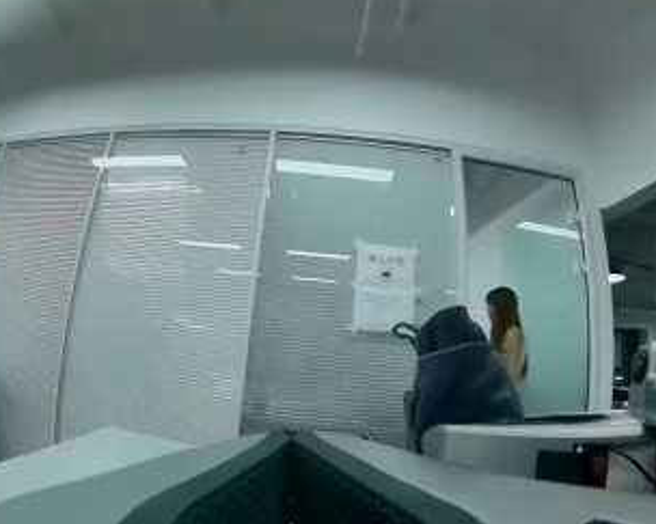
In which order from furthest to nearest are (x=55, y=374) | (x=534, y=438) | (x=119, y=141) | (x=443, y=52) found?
(x=443, y=52), (x=119, y=141), (x=55, y=374), (x=534, y=438)

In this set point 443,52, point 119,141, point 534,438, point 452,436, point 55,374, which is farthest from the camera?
point 443,52

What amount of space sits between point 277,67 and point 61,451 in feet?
8.259

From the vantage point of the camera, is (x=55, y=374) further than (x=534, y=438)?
Yes

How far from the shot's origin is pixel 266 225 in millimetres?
1873

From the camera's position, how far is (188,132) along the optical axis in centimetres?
199.4

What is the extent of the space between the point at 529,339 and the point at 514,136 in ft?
4.699

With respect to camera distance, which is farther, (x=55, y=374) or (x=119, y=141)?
(x=119, y=141)

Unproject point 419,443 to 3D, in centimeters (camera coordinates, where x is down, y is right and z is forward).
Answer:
(8.7, 4.6, 14.5)

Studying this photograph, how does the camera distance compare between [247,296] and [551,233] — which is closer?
[247,296]

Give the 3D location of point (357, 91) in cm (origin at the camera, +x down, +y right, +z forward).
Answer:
(-119.3, 22.0, 217.1)

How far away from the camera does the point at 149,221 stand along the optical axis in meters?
1.819

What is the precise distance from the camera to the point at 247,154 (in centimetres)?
198.5

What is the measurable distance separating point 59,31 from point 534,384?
15.895ft

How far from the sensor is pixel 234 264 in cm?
179.8

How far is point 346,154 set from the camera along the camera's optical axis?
2039mm

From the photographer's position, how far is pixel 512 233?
7.034ft

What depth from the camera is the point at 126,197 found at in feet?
6.050

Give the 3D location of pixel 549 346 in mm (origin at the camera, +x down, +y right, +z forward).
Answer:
(548, 1505, 1991)

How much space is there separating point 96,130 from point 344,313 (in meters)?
2.142

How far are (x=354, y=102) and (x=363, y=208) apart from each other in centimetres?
79.6

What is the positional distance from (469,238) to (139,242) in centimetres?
209.0

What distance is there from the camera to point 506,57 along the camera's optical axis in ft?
7.861
